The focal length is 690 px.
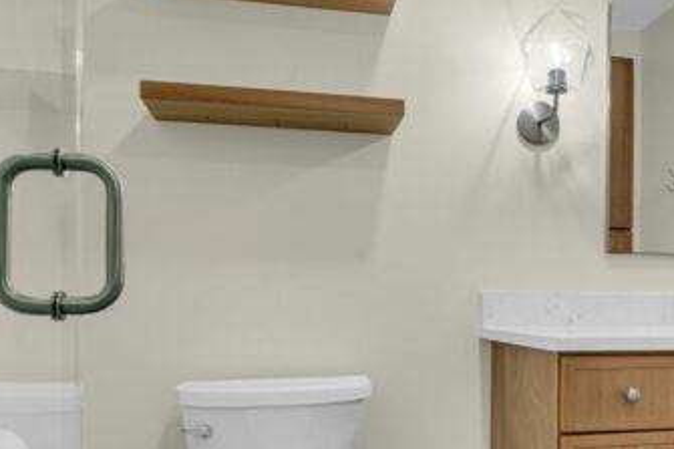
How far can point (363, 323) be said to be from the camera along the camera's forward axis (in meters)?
1.87

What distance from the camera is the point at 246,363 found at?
183 centimetres

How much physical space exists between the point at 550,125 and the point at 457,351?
0.70 metres

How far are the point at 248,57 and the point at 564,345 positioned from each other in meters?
1.12

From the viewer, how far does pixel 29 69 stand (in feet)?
4.06

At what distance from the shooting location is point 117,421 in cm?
180

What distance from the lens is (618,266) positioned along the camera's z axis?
195 cm

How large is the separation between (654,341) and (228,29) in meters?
1.33

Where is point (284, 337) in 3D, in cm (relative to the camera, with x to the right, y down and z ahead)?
(-13, 30, 185)

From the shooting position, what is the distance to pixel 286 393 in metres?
1.60

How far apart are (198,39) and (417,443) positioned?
1215mm

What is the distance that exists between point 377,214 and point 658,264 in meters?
0.87

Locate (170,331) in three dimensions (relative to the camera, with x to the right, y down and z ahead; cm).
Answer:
(-41, 28, 183)

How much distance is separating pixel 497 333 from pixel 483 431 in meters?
0.32

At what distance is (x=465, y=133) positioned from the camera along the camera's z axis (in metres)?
1.95

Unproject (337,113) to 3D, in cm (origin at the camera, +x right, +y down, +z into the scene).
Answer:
(1, -26, 176)

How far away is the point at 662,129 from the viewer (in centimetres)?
199

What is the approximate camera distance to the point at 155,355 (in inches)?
71.5
